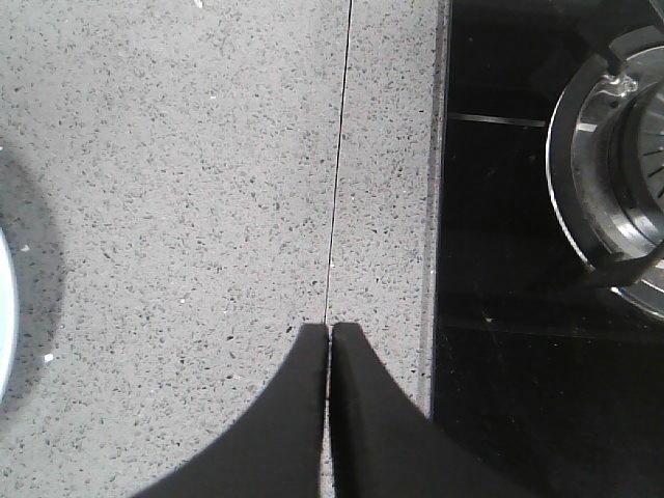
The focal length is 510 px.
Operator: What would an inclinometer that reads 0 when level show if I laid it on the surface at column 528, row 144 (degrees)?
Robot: 1
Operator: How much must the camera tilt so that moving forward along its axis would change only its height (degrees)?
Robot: 11
